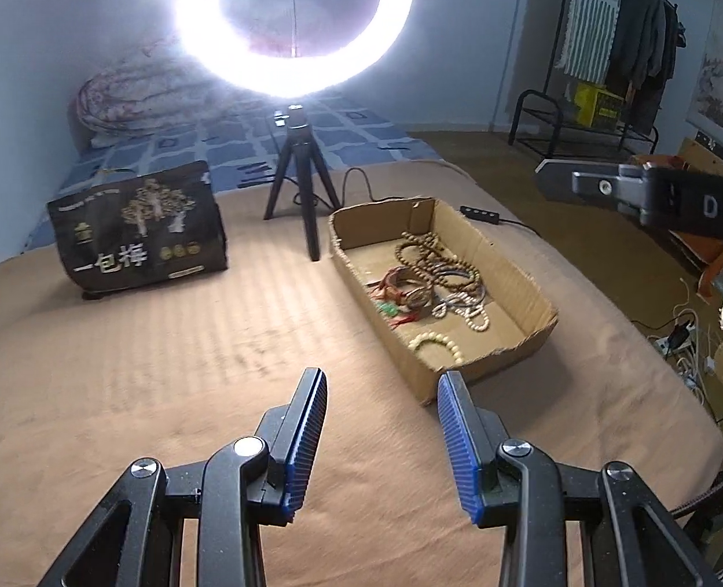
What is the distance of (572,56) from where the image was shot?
1.37 metres

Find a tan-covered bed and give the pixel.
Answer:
[159, 387]

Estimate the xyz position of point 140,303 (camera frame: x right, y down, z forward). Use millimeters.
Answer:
(-286, 14, 397)

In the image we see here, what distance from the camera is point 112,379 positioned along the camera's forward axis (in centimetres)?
31.4

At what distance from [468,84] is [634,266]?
1406mm

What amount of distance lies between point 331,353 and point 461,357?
13.4 centimetres

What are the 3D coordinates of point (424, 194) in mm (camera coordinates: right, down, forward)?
(113, -181, 629)

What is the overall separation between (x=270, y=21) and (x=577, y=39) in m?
1.92

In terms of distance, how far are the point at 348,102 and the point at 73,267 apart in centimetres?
109.8

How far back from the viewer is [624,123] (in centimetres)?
187.0

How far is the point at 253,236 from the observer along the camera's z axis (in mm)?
510

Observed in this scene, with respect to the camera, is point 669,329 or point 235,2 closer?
point 235,2

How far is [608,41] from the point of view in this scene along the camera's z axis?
4.319ft

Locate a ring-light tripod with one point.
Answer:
[307, 181]

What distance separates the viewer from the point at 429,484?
0.27 meters

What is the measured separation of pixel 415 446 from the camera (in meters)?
0.29

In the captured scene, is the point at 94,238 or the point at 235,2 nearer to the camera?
the point at 235,2

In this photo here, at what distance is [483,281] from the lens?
1.435 ft

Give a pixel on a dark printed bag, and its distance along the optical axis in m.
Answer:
[142,231], 0.383 m

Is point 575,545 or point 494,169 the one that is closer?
point 575,545
